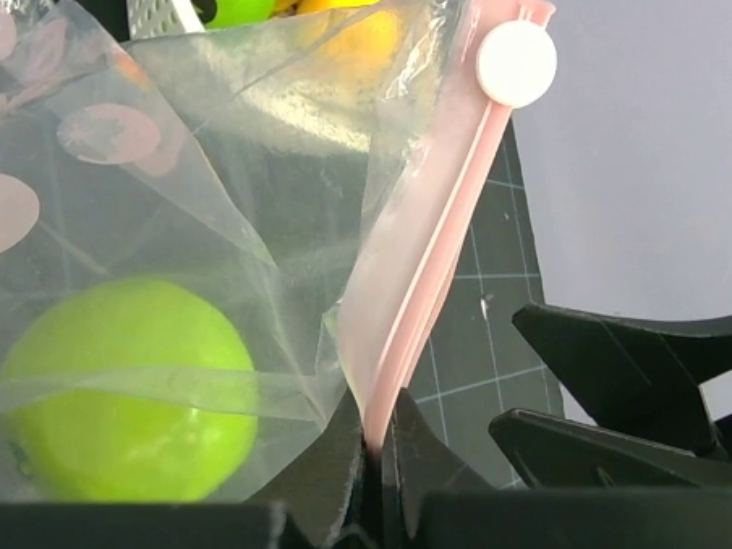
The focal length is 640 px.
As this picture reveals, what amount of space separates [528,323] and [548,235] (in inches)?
20.91

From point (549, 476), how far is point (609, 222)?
0.620 metres

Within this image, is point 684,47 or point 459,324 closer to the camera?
point 459,324

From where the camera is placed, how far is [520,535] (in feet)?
0.104

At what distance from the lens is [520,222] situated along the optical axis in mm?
756

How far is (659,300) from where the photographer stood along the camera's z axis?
0.727m

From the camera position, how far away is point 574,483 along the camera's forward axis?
8.05 inches

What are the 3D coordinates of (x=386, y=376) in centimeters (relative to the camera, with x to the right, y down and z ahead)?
(0.4, 1.8, 11.3)

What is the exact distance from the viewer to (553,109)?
0.814 m

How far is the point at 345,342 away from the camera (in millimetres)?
121

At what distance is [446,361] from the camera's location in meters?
0.591

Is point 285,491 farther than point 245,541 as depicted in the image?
Yes

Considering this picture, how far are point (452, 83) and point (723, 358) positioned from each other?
0.212 meters

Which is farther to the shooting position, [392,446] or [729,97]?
[729,97]

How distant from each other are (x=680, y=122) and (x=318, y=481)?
2.458 feet

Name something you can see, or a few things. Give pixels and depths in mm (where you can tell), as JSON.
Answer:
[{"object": "strip", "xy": [410, 277], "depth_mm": 118}, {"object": "apple", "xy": [125, 392]}]

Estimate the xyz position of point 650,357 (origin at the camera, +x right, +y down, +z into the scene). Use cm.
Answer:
(12.7, 3.7, 27.7)

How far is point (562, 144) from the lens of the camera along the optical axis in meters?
0.805
